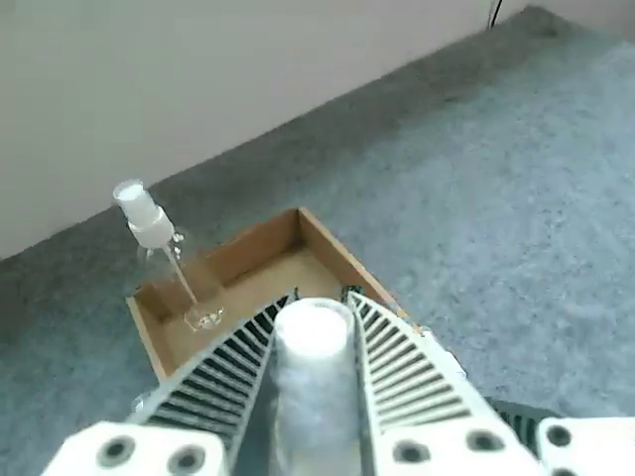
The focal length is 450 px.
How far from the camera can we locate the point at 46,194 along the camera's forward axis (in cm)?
41.5

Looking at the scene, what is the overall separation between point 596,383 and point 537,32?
1.589 feet

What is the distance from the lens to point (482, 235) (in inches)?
14.75

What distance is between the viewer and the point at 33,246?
0.435m

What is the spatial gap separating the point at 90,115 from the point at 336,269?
25.8 centimetres

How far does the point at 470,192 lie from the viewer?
1.341 ft

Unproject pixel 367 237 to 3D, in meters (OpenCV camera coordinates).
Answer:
(0.044, 0.000, 0.389)

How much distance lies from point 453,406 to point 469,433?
0.039ft

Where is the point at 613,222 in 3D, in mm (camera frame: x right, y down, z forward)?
(242, -12, 366)

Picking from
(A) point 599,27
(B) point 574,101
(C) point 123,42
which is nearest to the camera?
(C) point 123,42

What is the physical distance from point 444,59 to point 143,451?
59.2 centimetres

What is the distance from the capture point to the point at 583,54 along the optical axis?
54.0cm

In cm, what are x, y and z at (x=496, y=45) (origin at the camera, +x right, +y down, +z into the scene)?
(23.1, -24.6, 57.8)

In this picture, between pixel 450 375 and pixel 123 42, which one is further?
pixel 123 42

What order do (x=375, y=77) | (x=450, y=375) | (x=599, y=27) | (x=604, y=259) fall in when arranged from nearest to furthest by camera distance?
(x=450, y=375)
(x=604, y=259)
(x=375, y=77)
(x=599, y=27)

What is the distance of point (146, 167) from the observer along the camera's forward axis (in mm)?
456

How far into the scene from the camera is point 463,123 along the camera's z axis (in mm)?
479

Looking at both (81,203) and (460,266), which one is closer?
(460,266)

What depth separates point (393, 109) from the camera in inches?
20.19

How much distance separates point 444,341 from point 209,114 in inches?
12.50

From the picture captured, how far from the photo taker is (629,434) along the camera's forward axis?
0.104 m

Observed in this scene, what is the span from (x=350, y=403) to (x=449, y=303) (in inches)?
9.40

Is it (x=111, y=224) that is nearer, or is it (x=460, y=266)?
(x=460, y=266)
